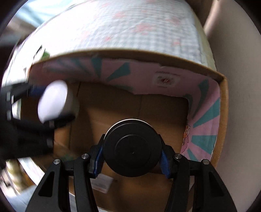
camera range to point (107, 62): 9 cm.
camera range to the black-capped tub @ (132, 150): 7 cm.
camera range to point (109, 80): 14 cm.
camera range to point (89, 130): 18 cm.
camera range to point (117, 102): 17 cm.
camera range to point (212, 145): 7 cm.
